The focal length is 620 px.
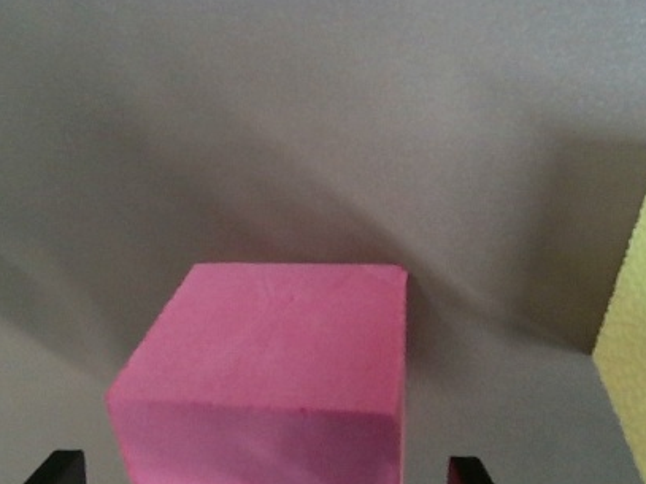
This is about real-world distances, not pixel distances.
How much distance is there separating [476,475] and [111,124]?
4.89 inches

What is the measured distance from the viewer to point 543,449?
18.0cm

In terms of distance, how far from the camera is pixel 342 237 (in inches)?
6.40

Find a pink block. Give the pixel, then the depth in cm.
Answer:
(270,430), 11.7 cm

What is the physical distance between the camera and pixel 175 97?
0.154 metres

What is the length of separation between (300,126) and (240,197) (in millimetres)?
26

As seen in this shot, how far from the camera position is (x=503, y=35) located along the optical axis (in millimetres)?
136

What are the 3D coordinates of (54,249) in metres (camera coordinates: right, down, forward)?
(-0.079, 0.002, 0.179)

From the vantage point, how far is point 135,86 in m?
0.154

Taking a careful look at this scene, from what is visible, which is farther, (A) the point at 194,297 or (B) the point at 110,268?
(B) the point at 110,268

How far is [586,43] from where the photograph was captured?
13.4cm

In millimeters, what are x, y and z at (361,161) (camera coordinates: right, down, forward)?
(9, -20, 153)

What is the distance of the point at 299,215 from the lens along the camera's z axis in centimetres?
16.2

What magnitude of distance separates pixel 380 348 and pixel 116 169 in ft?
0.284

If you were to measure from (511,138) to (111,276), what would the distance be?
0.383ft

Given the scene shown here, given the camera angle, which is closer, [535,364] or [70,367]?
[535,364]

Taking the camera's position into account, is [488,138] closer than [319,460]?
No

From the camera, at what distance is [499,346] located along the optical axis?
0.169 meters
